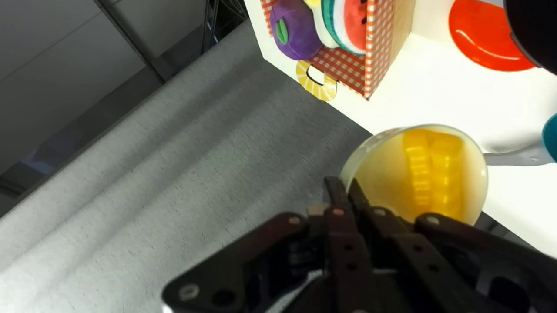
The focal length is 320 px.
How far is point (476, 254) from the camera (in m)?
0.105
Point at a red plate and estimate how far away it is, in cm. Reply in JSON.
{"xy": [482, 41], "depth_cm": 31.7}
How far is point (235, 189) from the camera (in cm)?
126.1
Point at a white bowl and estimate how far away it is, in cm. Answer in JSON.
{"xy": [381, 174], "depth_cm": 18.5}
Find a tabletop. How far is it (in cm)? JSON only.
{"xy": [435, 95], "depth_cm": 44.1}
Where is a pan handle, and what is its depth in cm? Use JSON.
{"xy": [513, 158], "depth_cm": 38.3}
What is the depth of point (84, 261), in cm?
125.1
